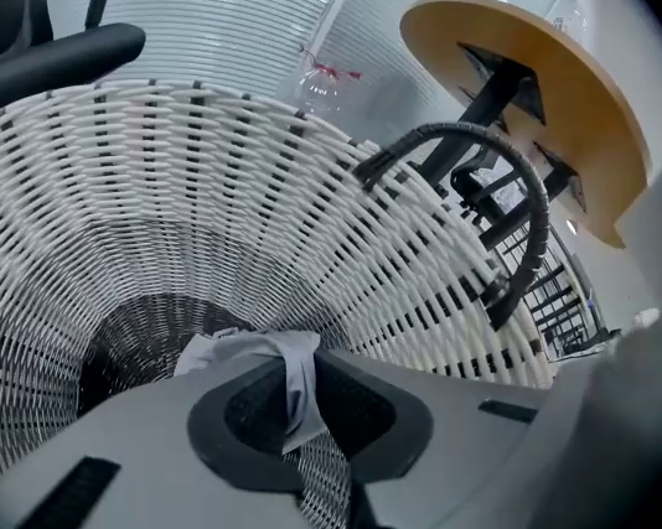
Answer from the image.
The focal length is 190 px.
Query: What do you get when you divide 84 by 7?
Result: Dividing 84 by 7 gives 12.
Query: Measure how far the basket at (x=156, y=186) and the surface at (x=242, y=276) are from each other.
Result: Best guess: 139 millimetres.
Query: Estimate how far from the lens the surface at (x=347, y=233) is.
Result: Roughly 150 millimetres.
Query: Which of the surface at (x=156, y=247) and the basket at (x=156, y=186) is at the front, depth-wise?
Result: The basket at (x=156, y=186), by the look of it.
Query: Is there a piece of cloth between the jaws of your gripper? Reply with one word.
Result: Yes
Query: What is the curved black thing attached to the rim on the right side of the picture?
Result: It is a handle.
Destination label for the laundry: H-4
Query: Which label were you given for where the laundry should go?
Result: Label H-4
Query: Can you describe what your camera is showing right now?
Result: I'm looking down into a large white and dark woven basket, with a piece of grey cloth at my gripper, a round wooden table at the upper right and a black armrest at the upper left.
